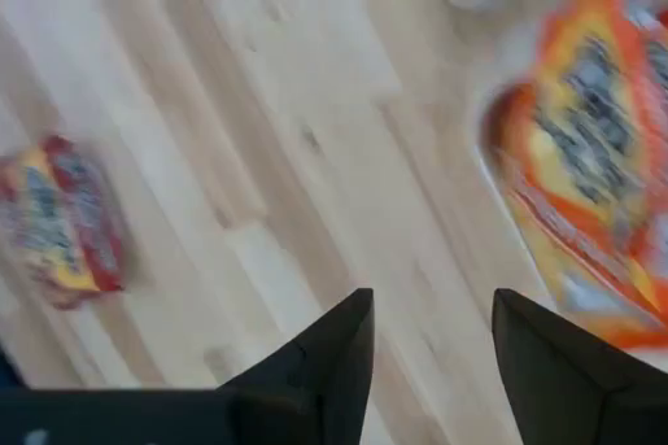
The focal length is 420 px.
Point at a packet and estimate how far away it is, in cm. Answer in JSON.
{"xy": [46, 192], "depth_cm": 31.0}
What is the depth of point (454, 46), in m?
0.254
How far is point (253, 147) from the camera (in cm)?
30.6
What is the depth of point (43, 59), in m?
0.332
